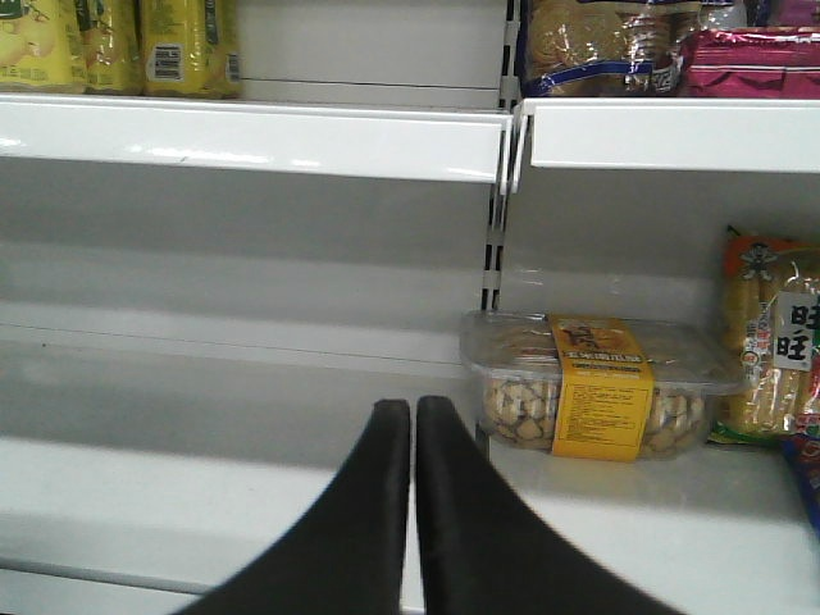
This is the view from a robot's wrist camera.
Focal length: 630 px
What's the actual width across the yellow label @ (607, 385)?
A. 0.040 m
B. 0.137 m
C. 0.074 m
C.
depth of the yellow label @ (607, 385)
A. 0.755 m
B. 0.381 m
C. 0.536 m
C.
